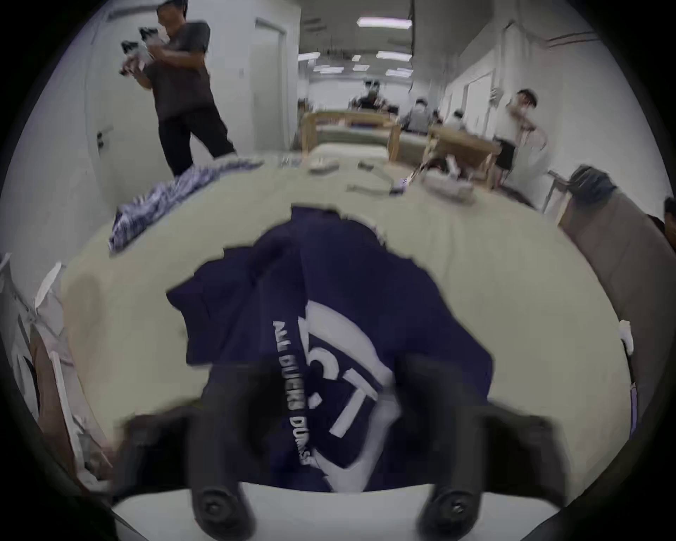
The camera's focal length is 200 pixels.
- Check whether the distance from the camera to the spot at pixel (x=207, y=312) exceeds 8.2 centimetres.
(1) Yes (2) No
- 1
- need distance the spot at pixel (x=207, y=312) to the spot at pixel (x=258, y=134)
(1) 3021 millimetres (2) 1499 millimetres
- 1
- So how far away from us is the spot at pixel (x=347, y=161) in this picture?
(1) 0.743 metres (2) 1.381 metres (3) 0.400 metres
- 1
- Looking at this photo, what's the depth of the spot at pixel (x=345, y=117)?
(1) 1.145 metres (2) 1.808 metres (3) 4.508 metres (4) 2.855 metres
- 1
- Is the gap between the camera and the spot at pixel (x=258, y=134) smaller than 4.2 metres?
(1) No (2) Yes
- 2
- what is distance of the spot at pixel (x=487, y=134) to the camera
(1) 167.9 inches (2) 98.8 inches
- 2
